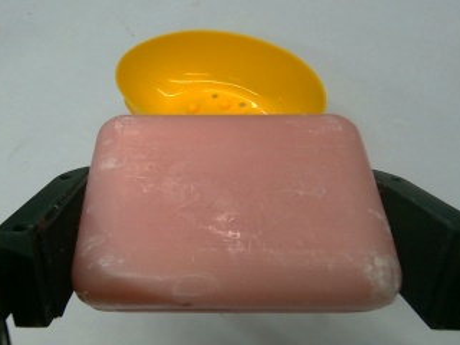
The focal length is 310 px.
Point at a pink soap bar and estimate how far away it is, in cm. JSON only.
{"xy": [235, 224], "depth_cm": 6.9}
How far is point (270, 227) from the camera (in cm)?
6.8
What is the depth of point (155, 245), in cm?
6.7
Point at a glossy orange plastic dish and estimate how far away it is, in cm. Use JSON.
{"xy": [199, 72], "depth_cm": 20.8}
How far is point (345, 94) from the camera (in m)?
0.22
